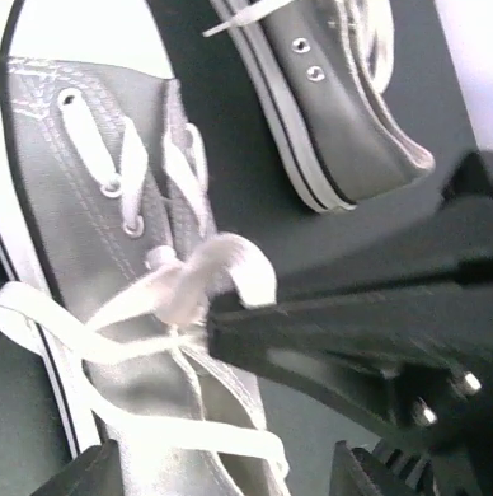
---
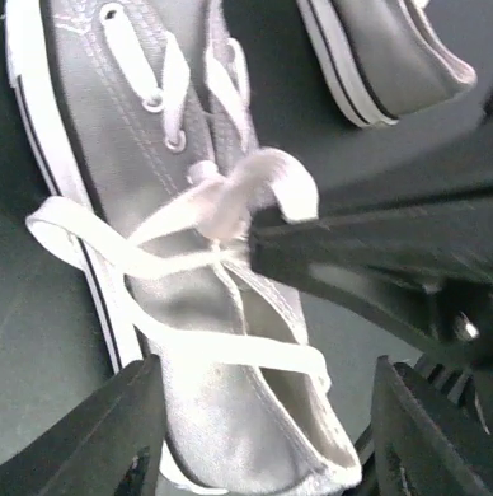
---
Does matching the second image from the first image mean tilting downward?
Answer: Yes
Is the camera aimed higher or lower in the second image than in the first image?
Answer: Lower
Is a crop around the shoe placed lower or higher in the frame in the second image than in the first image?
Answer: Higher
